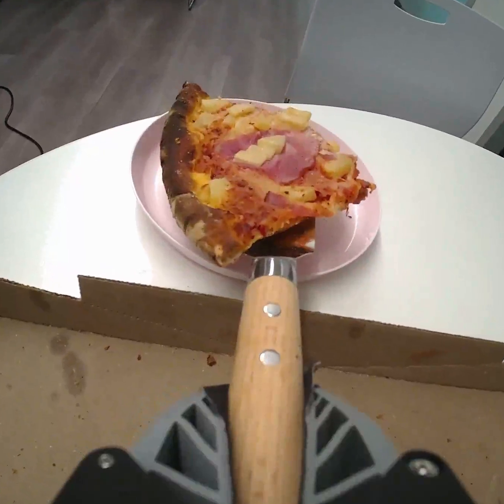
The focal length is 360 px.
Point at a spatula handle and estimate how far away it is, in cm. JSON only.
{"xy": [266, 395], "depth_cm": 10.0}
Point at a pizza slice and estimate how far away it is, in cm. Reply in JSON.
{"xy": [249, 175], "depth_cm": 22.0}
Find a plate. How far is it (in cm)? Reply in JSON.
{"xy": [343, 238], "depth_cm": 26.5}
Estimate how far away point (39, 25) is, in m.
1.74
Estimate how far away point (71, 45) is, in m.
1.68
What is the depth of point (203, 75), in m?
1.74
